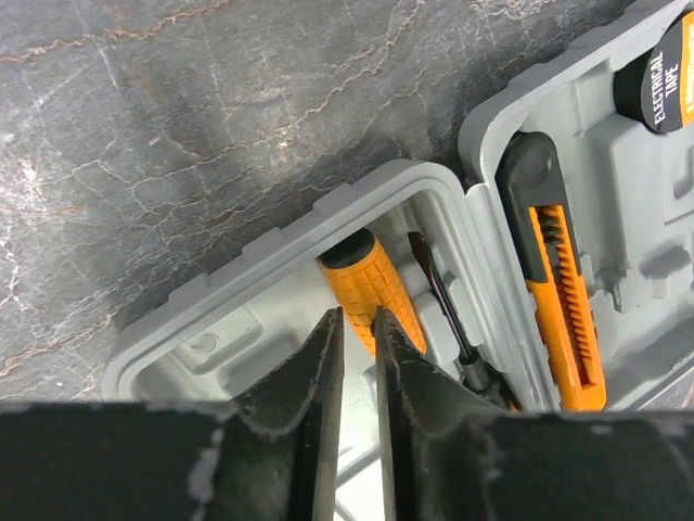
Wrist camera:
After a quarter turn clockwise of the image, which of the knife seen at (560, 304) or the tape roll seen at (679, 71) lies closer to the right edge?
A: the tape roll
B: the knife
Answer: A: the tape roll
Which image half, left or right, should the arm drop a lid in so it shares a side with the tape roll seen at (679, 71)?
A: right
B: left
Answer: A: right
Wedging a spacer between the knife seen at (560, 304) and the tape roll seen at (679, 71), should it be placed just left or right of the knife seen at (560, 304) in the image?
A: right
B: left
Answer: A: right
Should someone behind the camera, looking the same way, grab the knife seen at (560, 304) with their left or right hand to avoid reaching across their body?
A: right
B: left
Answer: A: right
